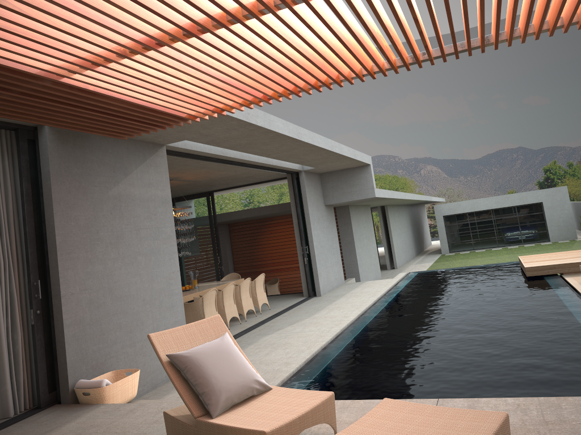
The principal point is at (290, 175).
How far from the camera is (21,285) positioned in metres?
5.26

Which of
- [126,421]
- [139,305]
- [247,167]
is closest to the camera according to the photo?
[126,421]

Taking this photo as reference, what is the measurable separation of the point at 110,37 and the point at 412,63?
2.75m

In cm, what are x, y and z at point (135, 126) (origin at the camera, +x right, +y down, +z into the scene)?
(-167, -54, 542)

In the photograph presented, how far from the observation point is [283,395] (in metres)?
3.59

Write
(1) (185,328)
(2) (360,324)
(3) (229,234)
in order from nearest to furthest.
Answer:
1. (1) (185,328)
2. (2) (360,324)
3. (3) (229,234)

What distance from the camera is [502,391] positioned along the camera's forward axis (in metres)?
4.66

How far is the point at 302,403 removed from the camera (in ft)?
11.0

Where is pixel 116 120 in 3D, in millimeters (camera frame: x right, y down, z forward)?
(-1785, -559, 5131)

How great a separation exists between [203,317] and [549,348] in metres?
5.67

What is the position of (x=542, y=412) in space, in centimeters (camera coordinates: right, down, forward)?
(168, 158, 335)

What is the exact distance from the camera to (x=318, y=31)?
3573mm

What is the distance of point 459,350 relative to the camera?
6159mm

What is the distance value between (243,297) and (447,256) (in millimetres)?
18189

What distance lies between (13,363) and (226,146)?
14.4ft

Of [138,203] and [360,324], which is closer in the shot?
[138,203]

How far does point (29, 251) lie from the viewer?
206 inches

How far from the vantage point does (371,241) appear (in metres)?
19.1

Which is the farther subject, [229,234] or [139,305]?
[229,234]

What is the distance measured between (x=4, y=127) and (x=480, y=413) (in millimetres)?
5104

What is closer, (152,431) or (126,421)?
(152,431)

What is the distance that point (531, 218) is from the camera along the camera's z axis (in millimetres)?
26737

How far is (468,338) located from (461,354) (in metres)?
0.74
